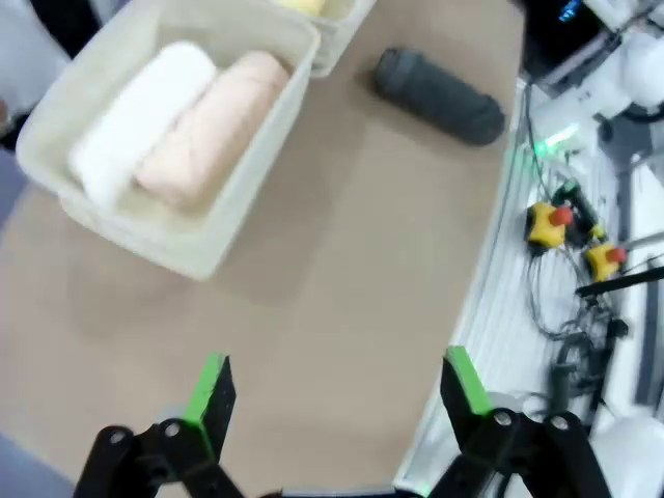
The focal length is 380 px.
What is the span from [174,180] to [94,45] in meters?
0.176

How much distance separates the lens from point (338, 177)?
1.566ft

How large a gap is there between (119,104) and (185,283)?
0.718 feet

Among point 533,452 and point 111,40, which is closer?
point 533,452

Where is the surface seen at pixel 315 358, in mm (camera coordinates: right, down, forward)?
(-19, 119, 423)

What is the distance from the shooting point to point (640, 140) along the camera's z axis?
1.594 meters

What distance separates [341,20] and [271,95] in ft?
0.428

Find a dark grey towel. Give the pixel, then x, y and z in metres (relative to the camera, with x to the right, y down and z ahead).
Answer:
(438, 95), at (0.147, -0.221, 0.476)

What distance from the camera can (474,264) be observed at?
0.508 meters

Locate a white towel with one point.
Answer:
(140, 118)

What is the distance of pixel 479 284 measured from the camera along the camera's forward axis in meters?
0.669

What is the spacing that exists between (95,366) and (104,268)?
0.113 metres

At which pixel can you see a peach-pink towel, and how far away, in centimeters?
[213, 129], 36.8 centimeters

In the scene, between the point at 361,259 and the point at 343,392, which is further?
the point at 361,259

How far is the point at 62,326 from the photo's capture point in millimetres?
347

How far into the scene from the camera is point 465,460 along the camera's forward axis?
0.082 m

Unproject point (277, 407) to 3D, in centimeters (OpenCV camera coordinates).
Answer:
(-6.2, 17.1, 39.9)

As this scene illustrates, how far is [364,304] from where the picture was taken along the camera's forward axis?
45.3 cm

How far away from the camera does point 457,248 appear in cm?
50.5

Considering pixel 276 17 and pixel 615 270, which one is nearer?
pixel 276 17
